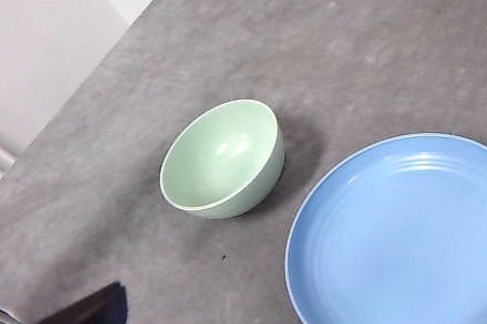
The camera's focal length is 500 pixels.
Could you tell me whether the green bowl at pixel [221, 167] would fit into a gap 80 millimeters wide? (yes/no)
no
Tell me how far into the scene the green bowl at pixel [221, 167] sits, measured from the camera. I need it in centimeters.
approximately 55.8 centimeters
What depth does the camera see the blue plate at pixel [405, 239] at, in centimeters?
approximately 40.6 centimeters
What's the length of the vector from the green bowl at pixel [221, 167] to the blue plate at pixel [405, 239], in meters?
approximately 0.240 meters
